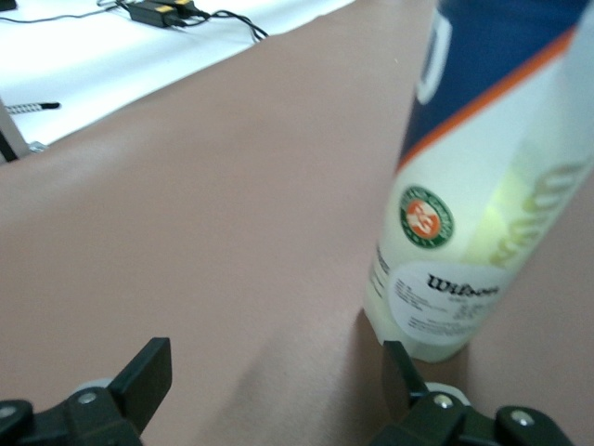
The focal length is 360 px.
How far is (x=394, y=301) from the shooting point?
20.2 cm

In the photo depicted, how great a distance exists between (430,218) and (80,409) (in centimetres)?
14.2

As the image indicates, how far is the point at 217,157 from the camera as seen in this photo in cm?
39.3

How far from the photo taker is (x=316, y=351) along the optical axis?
23.7cm

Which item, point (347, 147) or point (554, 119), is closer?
point (554, 119)

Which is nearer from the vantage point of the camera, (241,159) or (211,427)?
(211,427)

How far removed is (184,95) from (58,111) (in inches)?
6.61

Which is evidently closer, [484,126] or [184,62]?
[484,126]

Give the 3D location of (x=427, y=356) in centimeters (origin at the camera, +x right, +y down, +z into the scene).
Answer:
(8.0, 8.1, 22.5)

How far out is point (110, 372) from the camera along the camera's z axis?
0.732 feet

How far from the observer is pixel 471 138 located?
0.417 ft

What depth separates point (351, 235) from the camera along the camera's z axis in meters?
0.314

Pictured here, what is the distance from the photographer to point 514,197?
5.22 inches

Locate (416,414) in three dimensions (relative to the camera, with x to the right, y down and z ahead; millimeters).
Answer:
(32, 52, 99)

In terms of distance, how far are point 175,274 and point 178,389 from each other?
0.295 ft

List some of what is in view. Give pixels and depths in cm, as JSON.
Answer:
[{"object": "can", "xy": [483, 186], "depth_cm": 13.4}]

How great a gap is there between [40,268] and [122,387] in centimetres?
21.9

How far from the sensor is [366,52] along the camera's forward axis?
638 millimetres
